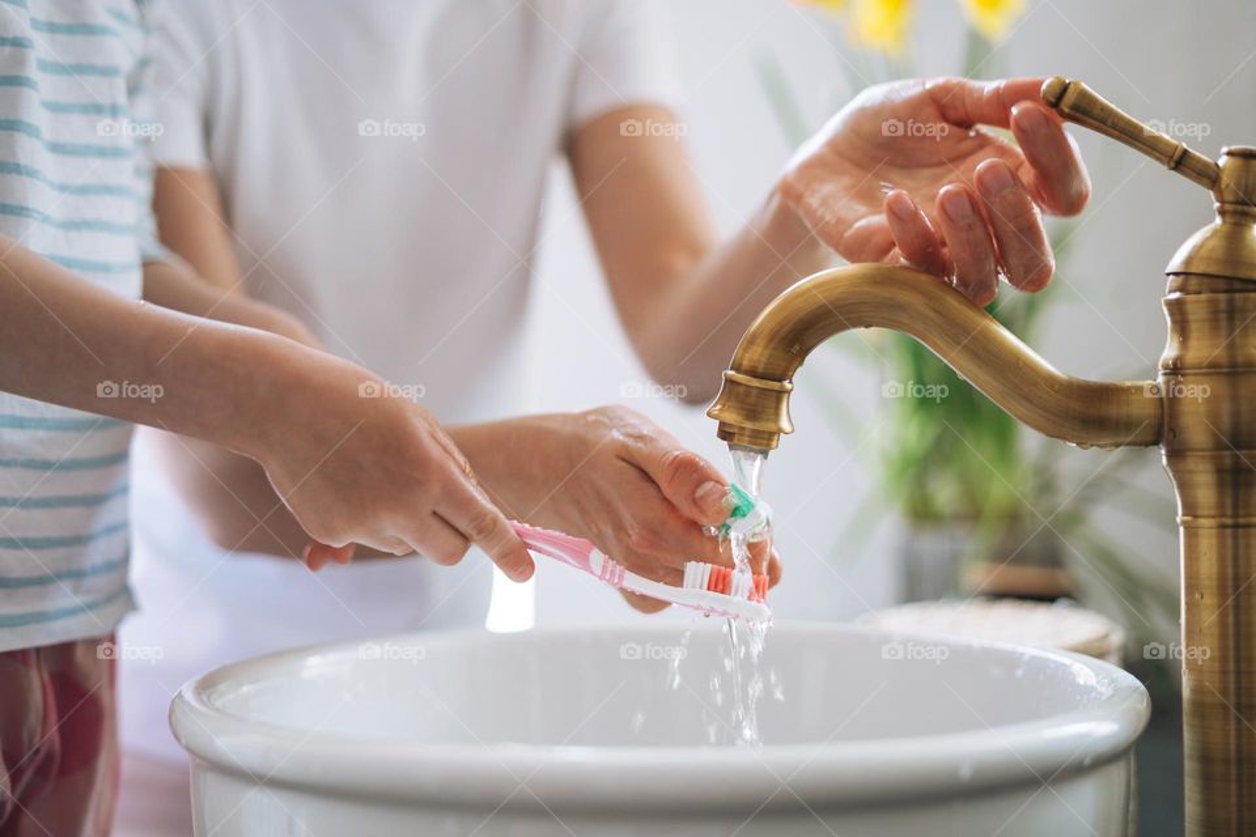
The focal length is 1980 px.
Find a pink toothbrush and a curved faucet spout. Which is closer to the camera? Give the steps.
Pink toothbrush: pixel (695, 587), depth ≈ 92.6 cm
Curved faucet spout: pixel (942, 335), depth ≈ 82.4 cm
Comparison: 82.4 < 92.6
Closer: curved faucet spout
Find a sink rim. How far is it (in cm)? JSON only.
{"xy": [661, 767], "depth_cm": 69.8}
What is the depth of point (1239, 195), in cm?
80.7
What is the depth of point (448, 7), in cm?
132.8
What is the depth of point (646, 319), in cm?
132.9
